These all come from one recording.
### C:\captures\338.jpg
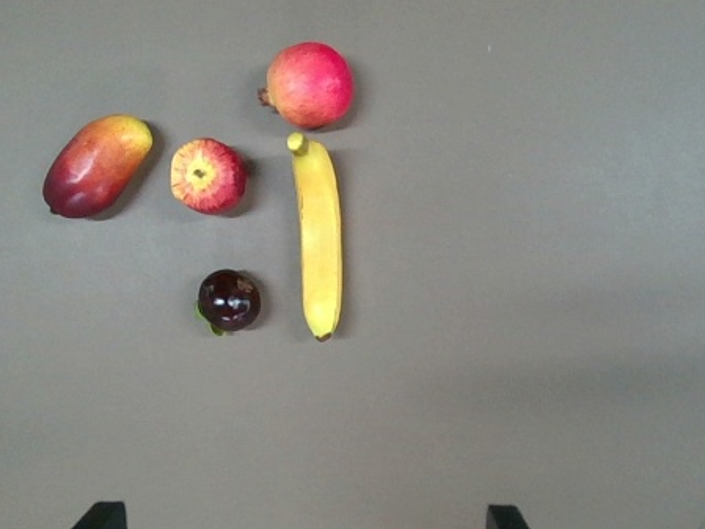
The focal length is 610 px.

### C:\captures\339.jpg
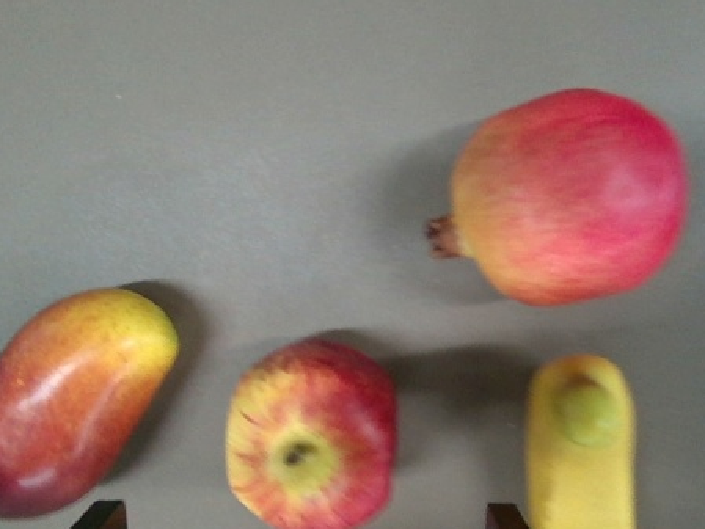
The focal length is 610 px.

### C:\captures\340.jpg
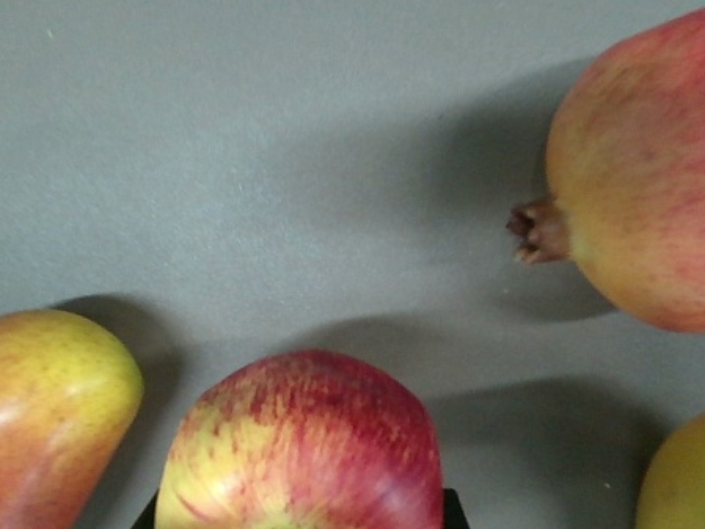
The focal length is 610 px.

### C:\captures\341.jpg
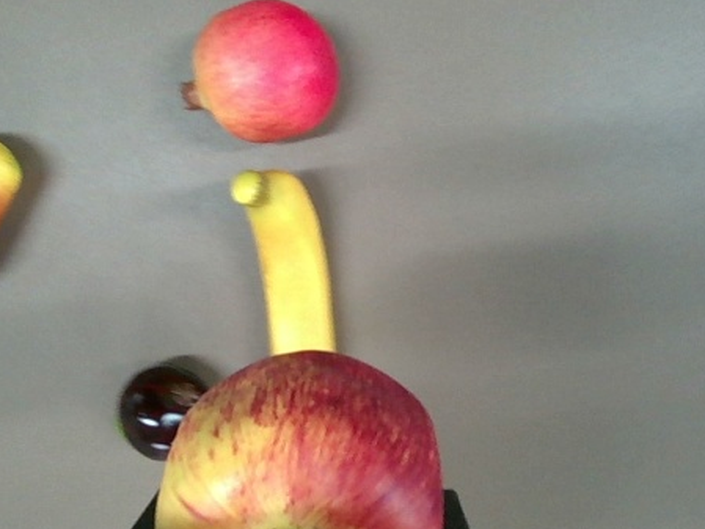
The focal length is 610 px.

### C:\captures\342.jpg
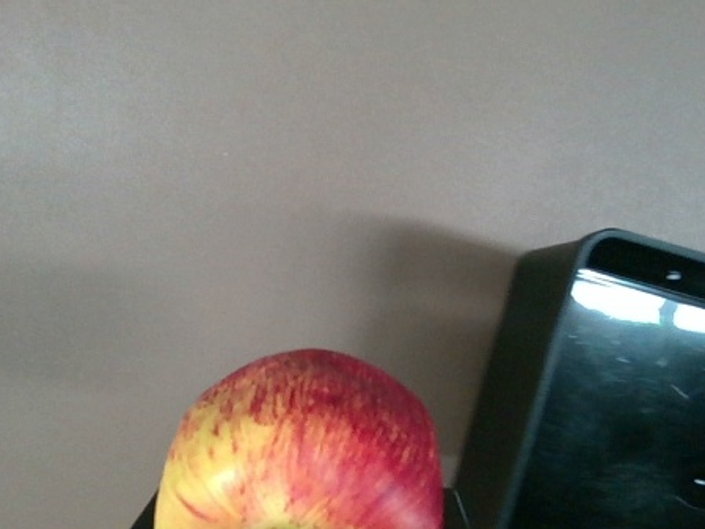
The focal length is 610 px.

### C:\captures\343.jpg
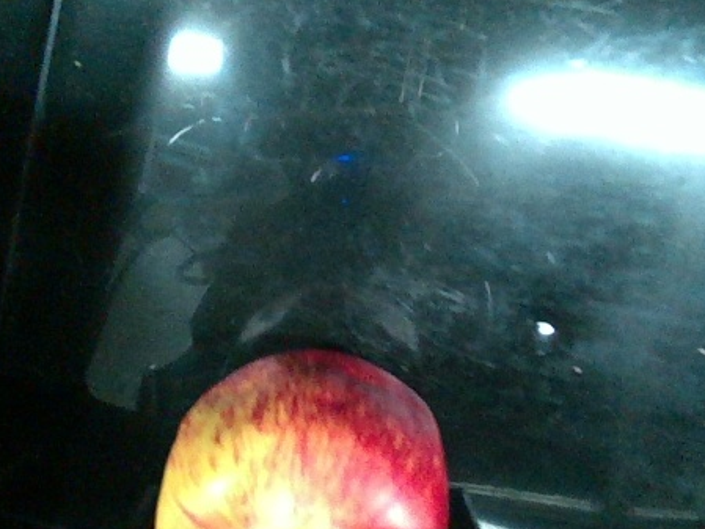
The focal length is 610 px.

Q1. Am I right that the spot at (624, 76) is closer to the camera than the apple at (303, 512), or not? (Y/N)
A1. N

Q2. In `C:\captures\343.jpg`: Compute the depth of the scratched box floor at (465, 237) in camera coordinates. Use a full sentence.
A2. The depth of the scratched box floor at (465, 237) is 0.163 meters.

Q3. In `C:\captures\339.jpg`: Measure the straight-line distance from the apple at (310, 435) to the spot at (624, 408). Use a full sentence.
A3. The segment joining the apple at (310, 435) and the spot at (624, 408) has a length of 0.109 meters.

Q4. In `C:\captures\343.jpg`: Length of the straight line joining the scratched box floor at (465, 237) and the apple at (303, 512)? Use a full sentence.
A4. Taking depth into account, the scratched box floor at (465, 237) and the apple at (303, 512) are 0.083 meters apart.

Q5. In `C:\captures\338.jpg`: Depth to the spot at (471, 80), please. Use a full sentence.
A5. The estimated depth of the spot at (471, 80) from the camera is 0.607 meters.

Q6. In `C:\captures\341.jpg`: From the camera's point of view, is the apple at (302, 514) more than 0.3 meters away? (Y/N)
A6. N

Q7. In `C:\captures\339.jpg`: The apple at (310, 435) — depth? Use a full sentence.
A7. The camera sees the apple at (310, 435) at a depth of 0.212 meters.

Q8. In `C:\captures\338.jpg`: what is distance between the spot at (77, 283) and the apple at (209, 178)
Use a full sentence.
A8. The spot at (77, 283) and the apple at (209, 178) sit about 0.198 meters from each other.

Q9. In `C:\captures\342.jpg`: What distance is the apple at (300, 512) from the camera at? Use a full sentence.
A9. Judging by eye, the apple at (300, 512) is 0.115 meters from the camera.

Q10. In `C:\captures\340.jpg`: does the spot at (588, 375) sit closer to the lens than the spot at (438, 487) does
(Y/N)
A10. N

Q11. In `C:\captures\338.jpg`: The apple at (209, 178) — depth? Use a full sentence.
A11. The z-distance from the camera to the apple at (209, 178) is 0.556 meters.

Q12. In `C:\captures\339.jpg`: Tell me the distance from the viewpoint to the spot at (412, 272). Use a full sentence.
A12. From the lens, the spot at (412, 272) is about 0.264 meters away.

